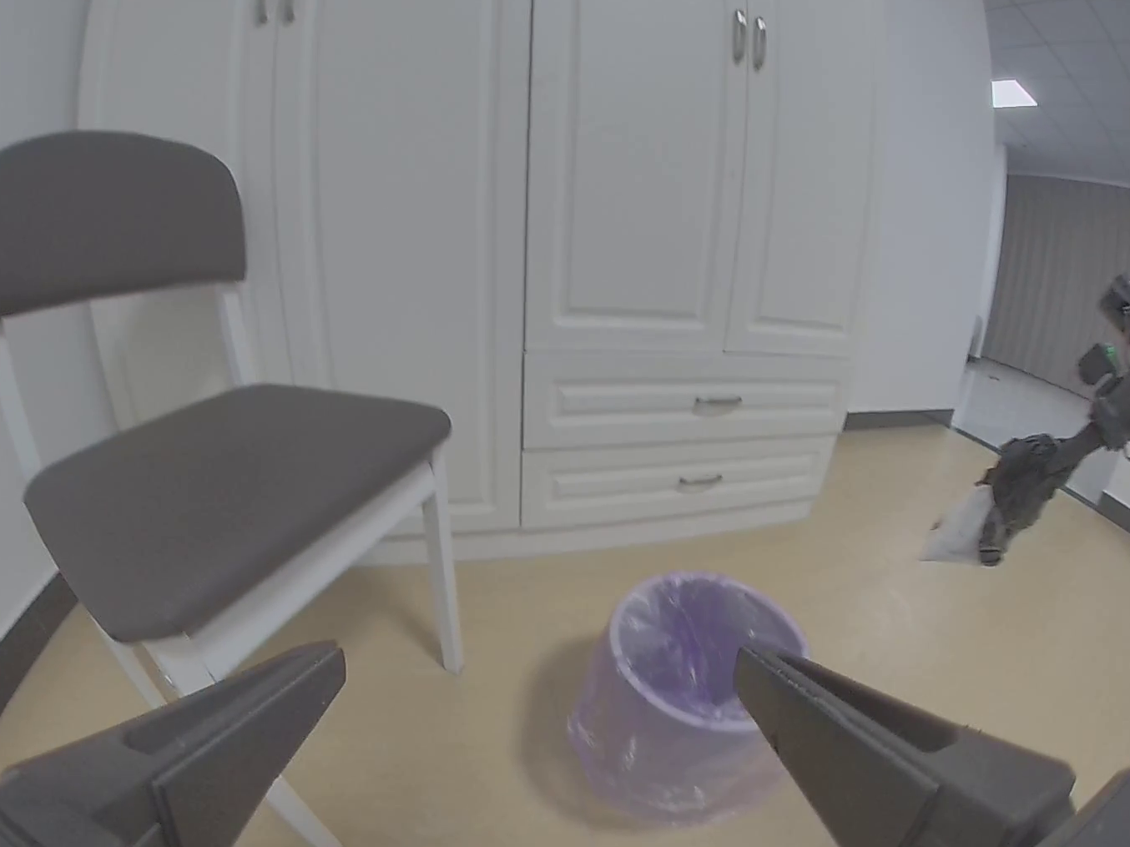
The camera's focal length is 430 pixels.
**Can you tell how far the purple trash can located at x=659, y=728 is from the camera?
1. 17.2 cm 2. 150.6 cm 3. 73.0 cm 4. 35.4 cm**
4

